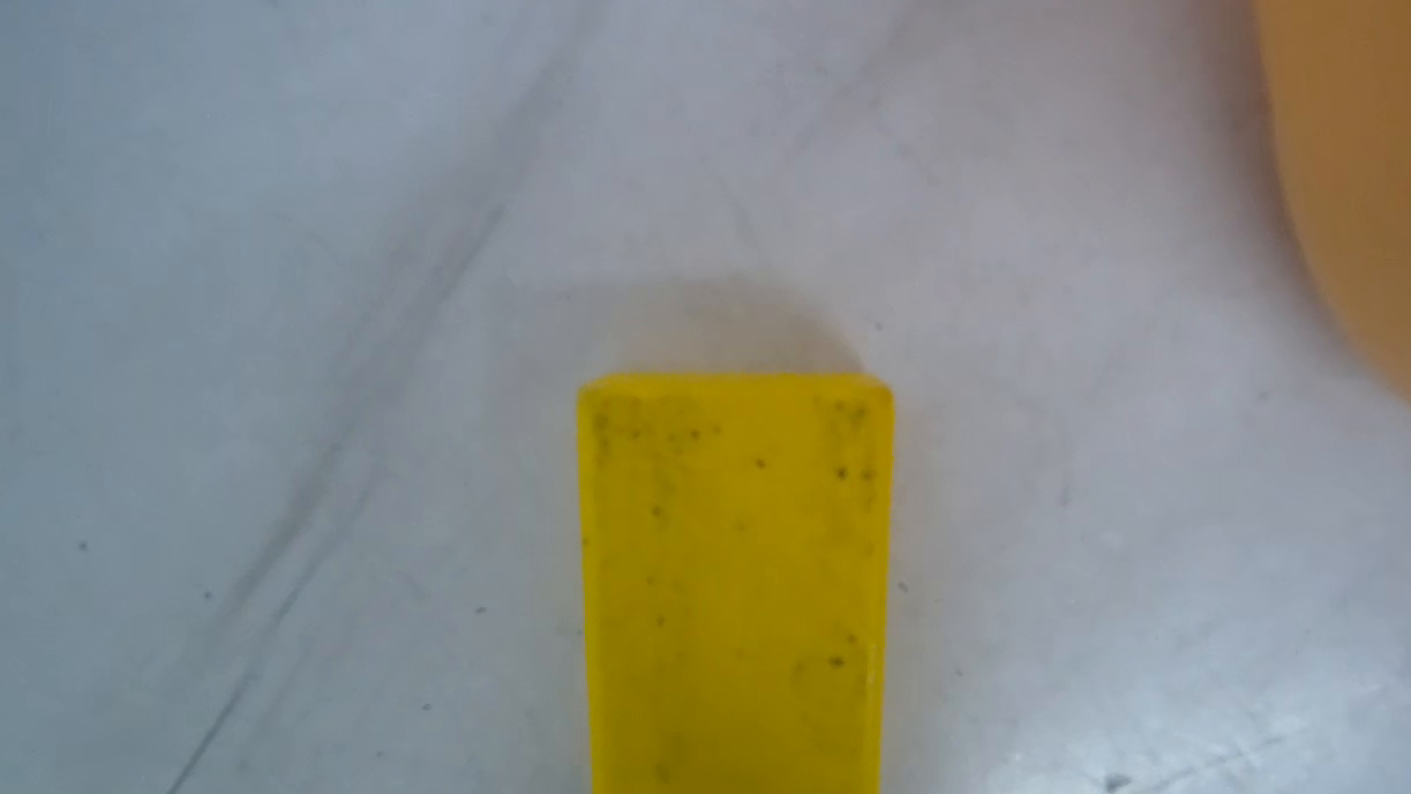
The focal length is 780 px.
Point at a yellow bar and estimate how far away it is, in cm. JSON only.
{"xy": [734, 477], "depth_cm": 7.3}
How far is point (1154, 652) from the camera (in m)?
0.088
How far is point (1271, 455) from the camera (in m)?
0.082
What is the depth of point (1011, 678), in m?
0.090
